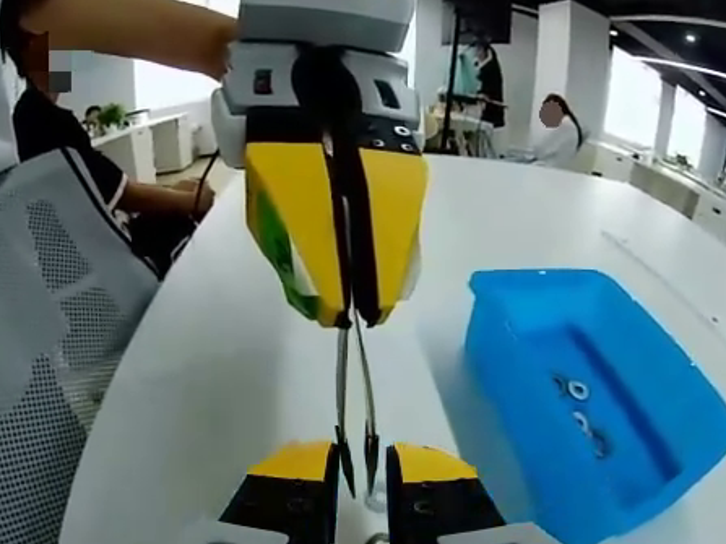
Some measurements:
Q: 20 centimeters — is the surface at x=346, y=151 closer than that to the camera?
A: yes
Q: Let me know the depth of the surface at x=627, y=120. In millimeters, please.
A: approximately 3437 millimeters
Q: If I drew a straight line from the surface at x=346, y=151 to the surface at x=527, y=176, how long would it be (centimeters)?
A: approximately 75.4 centimeters
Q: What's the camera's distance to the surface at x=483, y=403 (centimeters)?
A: approximately 18.2 centimeters
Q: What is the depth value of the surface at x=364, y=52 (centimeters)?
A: approximately 14.0 centimeters
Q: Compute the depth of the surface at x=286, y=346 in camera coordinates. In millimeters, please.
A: approximately 220 millimeters
